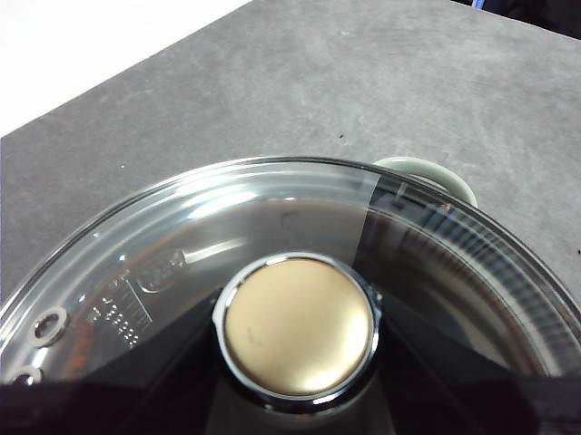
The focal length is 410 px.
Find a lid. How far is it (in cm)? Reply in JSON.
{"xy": [146, 271], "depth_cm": 17.3}
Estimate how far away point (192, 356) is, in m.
0.101
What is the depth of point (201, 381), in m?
0.111
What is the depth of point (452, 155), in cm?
43.2
